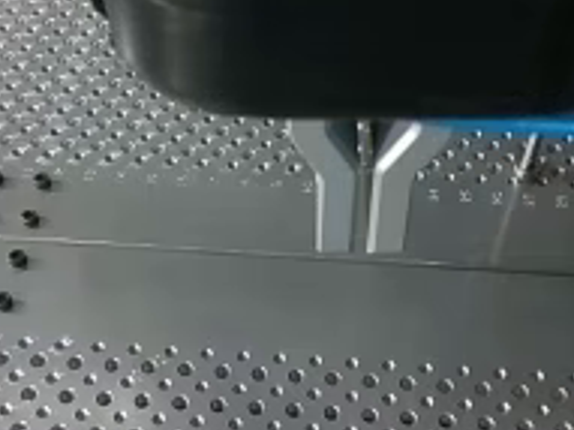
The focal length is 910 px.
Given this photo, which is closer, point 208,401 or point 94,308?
point 208,401

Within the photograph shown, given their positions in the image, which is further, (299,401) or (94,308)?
(94,308)

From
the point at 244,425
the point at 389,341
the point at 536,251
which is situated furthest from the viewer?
the point at 536,251

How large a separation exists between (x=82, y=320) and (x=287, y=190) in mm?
149

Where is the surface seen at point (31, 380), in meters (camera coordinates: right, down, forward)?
(-0.136, 0.088, 0.490)

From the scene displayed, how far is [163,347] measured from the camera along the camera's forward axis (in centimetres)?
50.4

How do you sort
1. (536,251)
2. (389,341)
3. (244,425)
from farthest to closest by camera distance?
(536,251), (389,341), (244,425)

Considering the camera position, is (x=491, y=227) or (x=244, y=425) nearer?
(x=244, y=425)

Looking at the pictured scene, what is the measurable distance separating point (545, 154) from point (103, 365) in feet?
1.020

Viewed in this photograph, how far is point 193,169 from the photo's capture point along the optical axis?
0.586 m

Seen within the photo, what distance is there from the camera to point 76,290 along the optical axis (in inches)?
20.72

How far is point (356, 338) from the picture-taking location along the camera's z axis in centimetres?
50.9

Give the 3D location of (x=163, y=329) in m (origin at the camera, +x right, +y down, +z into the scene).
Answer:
(-0.069, 0.064, 0.511)

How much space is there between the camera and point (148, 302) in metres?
0.522

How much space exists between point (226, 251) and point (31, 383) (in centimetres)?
13.3

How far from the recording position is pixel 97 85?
63.3cm

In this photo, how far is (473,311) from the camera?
1.709 feet

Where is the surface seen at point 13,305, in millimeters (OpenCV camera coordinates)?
(-155, 51, 520)

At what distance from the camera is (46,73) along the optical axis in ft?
2.099

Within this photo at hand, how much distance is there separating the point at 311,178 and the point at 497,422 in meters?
0.192

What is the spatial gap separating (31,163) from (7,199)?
0.031m

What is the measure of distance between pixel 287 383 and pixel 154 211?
0.142 metres

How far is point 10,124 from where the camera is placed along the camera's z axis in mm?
608
